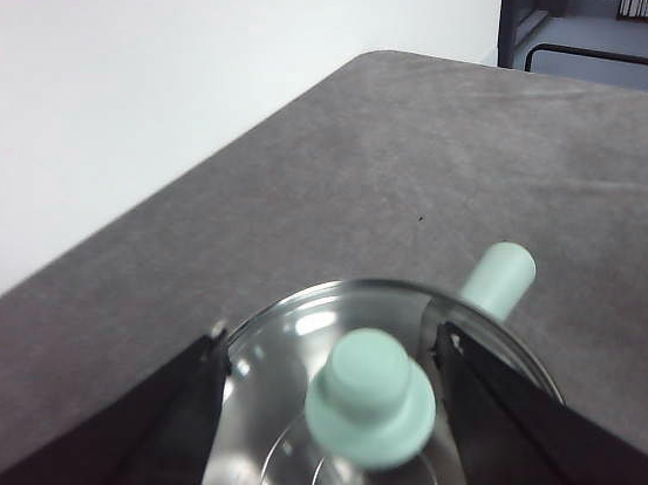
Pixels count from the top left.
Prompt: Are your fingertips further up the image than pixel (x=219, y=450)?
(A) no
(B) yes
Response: (B)

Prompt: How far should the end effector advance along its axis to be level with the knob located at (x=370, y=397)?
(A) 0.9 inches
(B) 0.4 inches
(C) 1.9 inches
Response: (C)

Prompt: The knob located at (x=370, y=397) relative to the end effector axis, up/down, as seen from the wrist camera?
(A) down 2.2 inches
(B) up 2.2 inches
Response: (A)

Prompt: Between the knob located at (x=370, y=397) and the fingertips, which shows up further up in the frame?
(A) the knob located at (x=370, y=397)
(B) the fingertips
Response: (B)

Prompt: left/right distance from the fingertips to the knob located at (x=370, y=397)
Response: Right 0.5 inches

